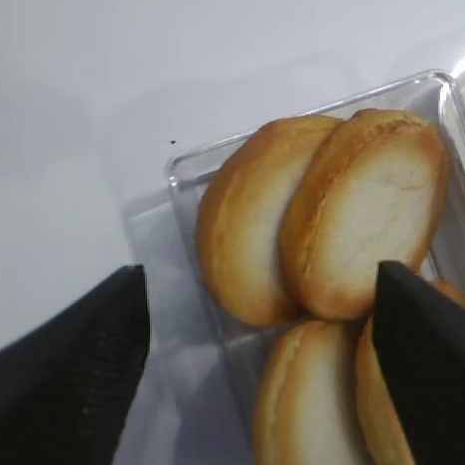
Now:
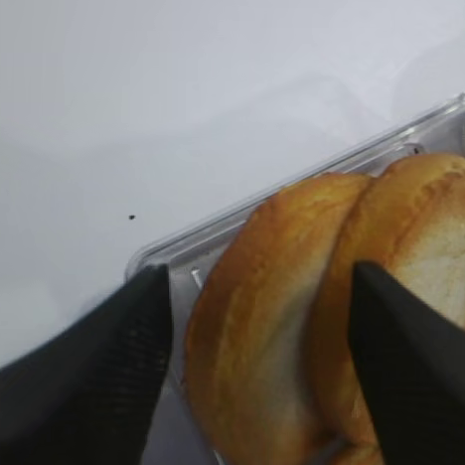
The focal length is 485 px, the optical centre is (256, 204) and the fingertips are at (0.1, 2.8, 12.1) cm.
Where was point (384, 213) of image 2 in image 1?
[346, 140]
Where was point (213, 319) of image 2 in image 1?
[219, 188]
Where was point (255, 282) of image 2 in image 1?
[249, 168]
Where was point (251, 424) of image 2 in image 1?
[235, 272]
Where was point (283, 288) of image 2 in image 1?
[269, 179]
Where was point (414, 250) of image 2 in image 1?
[364, 169]
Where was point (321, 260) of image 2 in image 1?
[299, 168]
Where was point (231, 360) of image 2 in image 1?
[227, 217]
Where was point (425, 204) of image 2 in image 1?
[375, 136]
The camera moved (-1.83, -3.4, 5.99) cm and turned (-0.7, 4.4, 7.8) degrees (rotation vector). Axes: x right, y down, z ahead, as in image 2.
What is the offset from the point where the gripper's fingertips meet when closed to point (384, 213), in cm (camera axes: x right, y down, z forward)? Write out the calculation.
Same point in image 1: (346, 140)
Lens distortion: small
Without the rotation = (346, 140) rotated by (0.7, -4.4, -7.8) degrees = (298, 126)
Disparity in y = 126 - 213 = -87 px
Pixels from centre = 126 - 204 = -78 px
Depth = (focal length × move down - pixels from centre × move ahead) / disparity = (485 × (-3.4) - (-78) × 5.99) / (-87) = (-1649 - (-467.22)) / (-87) = -1181.78 / (-87) = 13.6 cm
Right of the camera = (x - centre x) × depth / focal length = (384 - 256) × 13.6 / 485 = 3.6 cm
Down from the camera = (y - centre y) × depth / focal length = (213 - 204) × 13.6 / 485 = 0.3 cm
From the fingertips = (right, down, depth) - fingertips = (3.6, 0.3, 13.6) - (0.1, 2.8, 12.1) = (3.5, -2.5, 1.5) cm
Between the fingers? no
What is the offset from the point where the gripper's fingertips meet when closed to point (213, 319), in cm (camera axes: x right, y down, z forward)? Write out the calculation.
Same point in image 1: (219, 188)
Lens distortion: small
Without the rotation = (219, 188) rotated by (0.7, -4.4, -7.8) degrees = (179, 190)
Disparity in y = 190 - 319 = -129 px
Pixels from centre = 190 - 204 = -14 px
Depth = (focal length × move down - pixels from centre × move ahead) / disparity = (485 × (-3.4) - (-14) × 5.99) / (-129) = (-1649 - (-83.86)) / (-129) = -1565.14 / (-129) = 12.1 cm
Right of the camera = (x - centre x) × depth / focal length = (213 - 256) × 12.1 / 485 = -1.1 cm
Down from the camera = (y - centre y) × depth / focal length = (319 - 204) × 12.1 / 485 = 2.9 cm
From the fingertips = (right, down, depth) - fingertips = (-1.1, 2.9, 12.1) - (0.1, 2.8, 12.1) = (-1.2, 0.1, 0.0) cm
Between the fingers? yes
